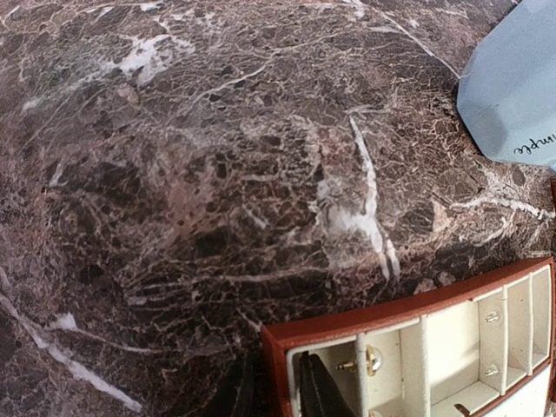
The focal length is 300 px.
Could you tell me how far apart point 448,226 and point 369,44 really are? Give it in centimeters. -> About 10.1 cm
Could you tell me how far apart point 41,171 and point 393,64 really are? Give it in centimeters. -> About 17.3 cm
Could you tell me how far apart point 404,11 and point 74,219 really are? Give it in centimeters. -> About 21.3 cm
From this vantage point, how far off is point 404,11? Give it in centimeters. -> About 15.0 cm
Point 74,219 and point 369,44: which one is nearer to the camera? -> Point 74,219
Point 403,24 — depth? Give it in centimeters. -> About 14.6 cm
